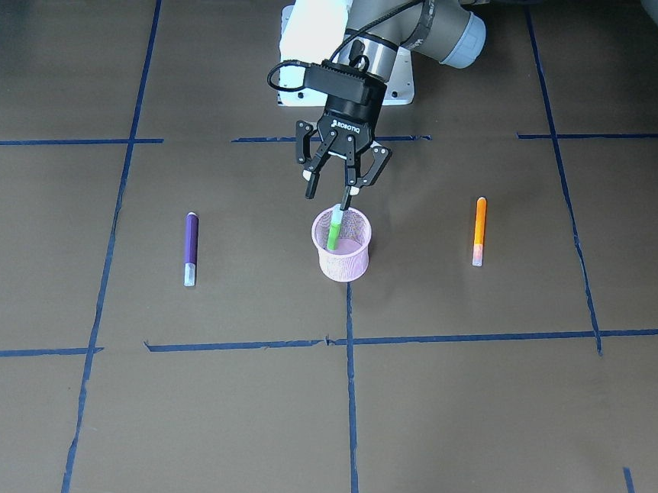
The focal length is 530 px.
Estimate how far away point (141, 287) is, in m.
0.85
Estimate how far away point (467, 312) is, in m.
0.87
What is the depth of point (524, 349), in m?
0.84
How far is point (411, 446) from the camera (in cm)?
77.6
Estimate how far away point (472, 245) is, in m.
0.92
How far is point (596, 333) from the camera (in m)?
0.85
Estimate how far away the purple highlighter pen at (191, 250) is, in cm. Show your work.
Edges: (191, 212), (191, 287)
Actual span ≈ 13.3 cm
Span in the image = 287 - 212 = 75 px
Depth = focal length * actual span / span in the image = 530 * 13.3 / 75 = 94.0 cm
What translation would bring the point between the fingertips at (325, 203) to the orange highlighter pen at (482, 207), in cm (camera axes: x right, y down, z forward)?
25.8, -1.8, 17.4
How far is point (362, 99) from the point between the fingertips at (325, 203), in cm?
15.5
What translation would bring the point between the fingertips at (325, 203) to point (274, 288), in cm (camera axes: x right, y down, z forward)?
-9.6, 12.6, 10.5
